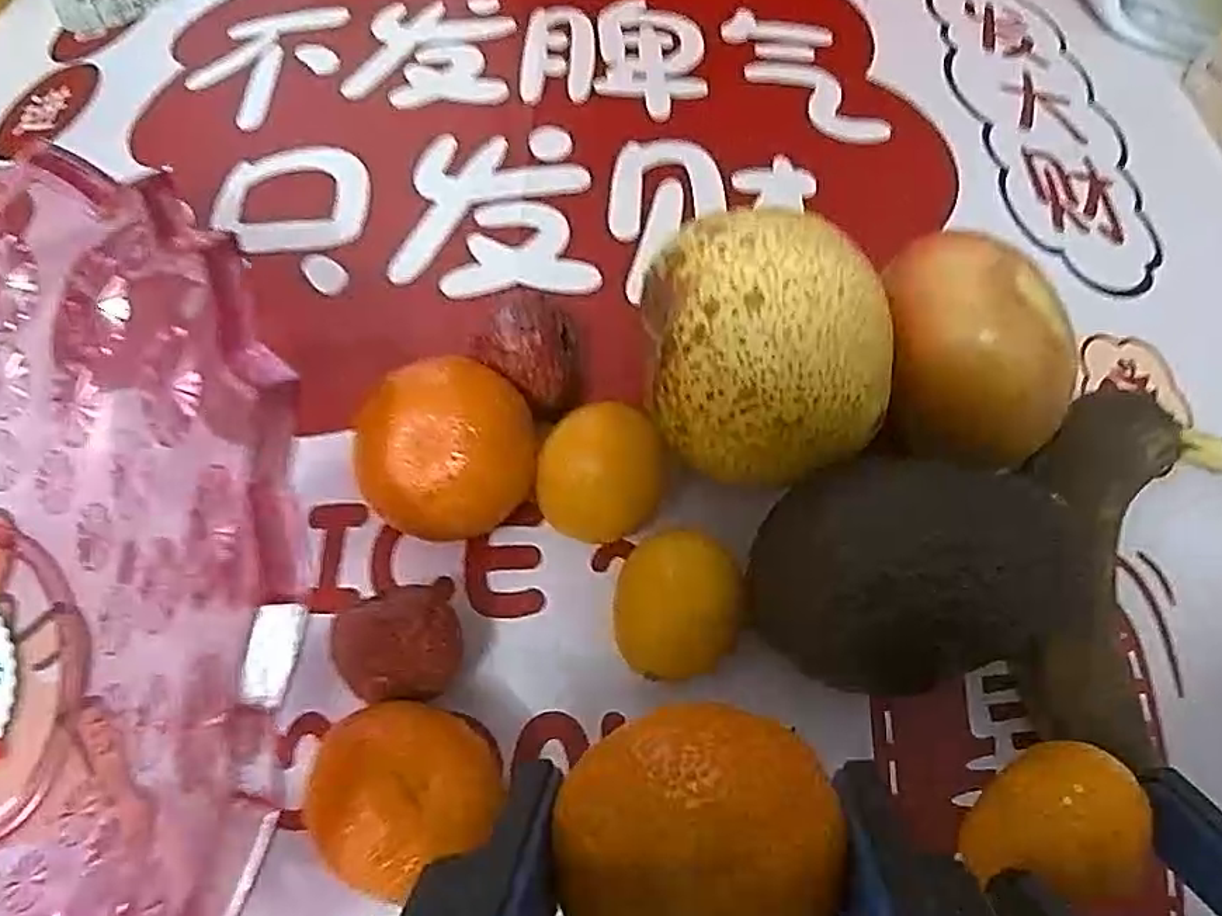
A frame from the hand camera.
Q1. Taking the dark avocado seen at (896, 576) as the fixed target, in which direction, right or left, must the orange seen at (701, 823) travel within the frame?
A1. right

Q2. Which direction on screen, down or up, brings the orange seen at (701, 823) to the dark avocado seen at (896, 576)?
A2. up

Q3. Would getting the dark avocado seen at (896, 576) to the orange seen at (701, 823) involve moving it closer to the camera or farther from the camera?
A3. closer

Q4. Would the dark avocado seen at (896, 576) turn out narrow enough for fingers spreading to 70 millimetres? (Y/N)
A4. Y

